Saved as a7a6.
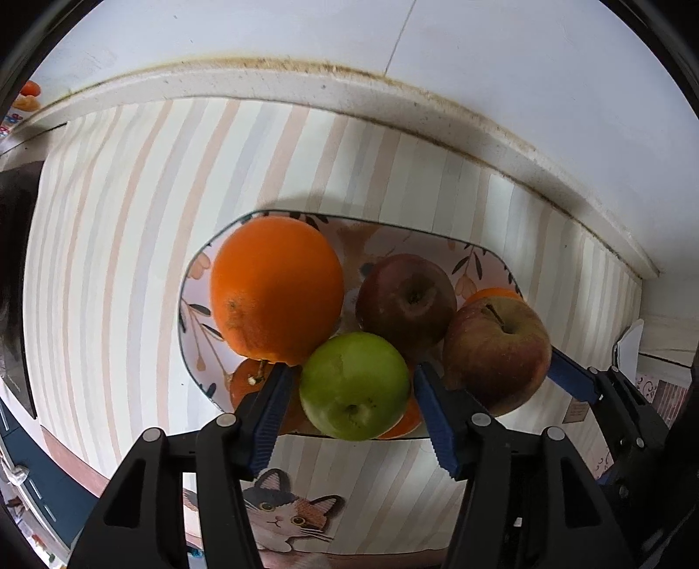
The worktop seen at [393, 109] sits 174 millimetres from the camera.
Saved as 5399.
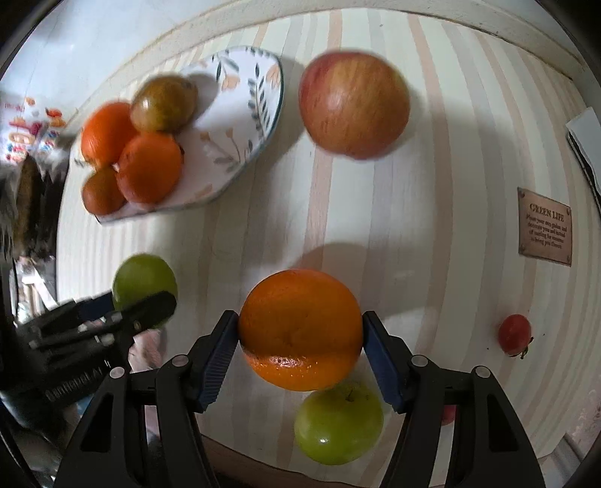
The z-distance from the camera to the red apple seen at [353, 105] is 86 millimetres.
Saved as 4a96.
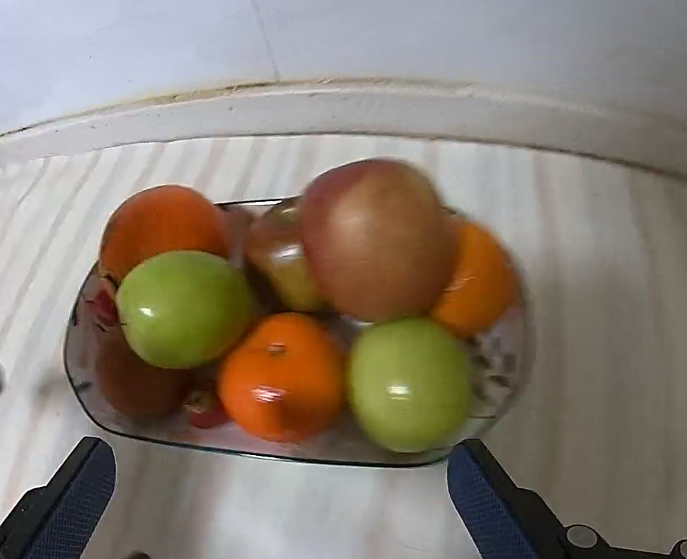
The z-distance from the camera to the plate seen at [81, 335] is 239 millimetres.
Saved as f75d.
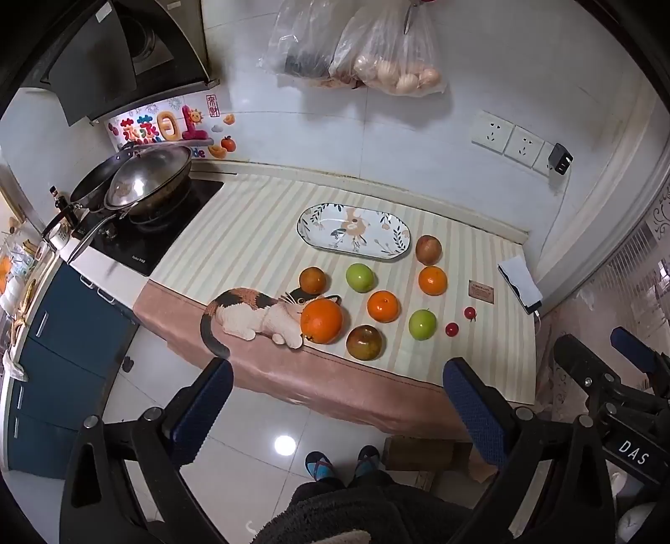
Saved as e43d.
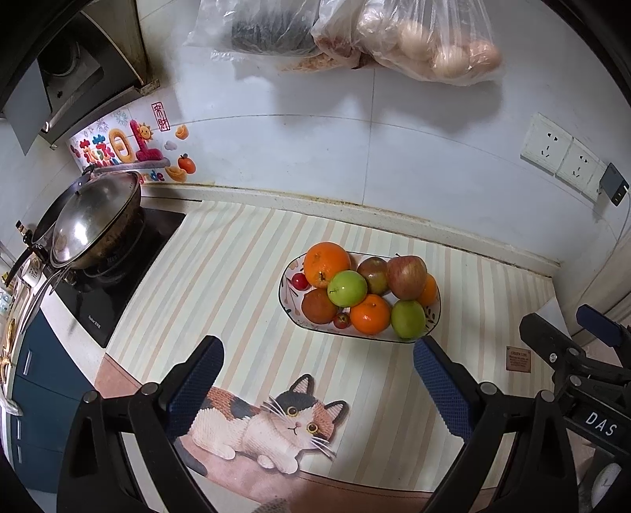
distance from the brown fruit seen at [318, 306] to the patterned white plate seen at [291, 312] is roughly 54 millimetres
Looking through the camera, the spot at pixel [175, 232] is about 527 millimetres away.
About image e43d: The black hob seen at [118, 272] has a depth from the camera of 437 millimetres.
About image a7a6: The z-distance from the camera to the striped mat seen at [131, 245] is 175 millimetres.
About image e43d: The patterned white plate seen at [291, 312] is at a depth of 375 millimetres.
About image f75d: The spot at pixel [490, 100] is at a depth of 377 millimetres.
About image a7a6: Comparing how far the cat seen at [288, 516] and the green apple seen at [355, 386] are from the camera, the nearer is the green apple.
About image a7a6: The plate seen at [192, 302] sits 164 millimetres from the camera.
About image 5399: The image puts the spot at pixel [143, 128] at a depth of 143 millimetres.
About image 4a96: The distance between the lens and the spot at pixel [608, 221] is 270 millimetres.
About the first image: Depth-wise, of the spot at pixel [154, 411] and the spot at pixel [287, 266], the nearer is the spot at pixel [287, 266].
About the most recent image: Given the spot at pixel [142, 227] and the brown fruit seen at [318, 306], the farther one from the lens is the spot at pixel [142, 227].
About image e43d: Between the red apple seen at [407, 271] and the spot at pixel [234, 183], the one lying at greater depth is the spot at pixel [234, 183].
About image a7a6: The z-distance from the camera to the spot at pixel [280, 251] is 122 millimetres.
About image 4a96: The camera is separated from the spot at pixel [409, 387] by 165 millimetres.
